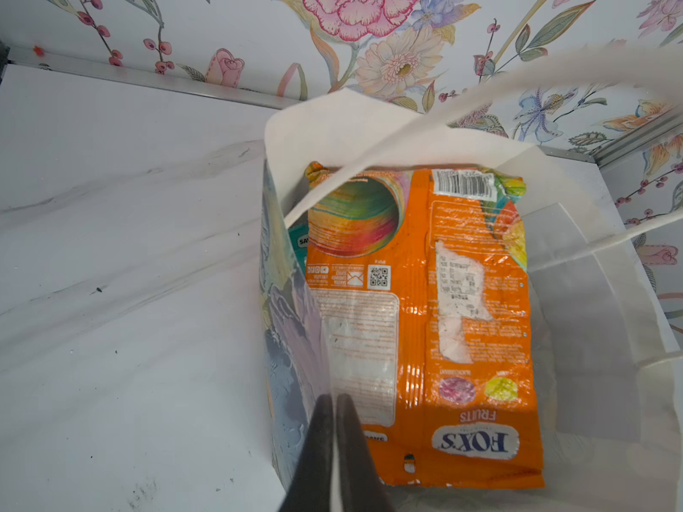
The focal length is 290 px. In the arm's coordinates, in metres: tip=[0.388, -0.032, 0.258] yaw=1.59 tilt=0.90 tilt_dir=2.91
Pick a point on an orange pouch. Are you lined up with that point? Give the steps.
Orange pouch: at (417, 269)
Spot straight below the gripper: (261, 390)
Offset right in the picture ≈ 0.053 m
Offset up in the picture ≈ 0.059 m
Picture right, in the arm's axes = (cos(yaw), sin(yaw)) = (cos(1.59), sin(1.59)) = (-0.019, 1.000)
Picture up, in the arm's axes = (-sin(yaw), cos(yaw)) = (-1.000, -0.019)
Move = offset right × picture right + offset up × picture up = 0.053 × (-0.019, 1.000) + 0.059 × (-1.000, -0.019) = (-0.060, 0.052) m
Goal = tip + move = (0.388, -0.032) + (-0.060, 0.052) = (0.328, 0.020) m
Length of the move = √((-0.060)² + 0.052²) = 0.079 m
Lined up (within 0.02 m)? 0.079 ≥ 0.02, so no
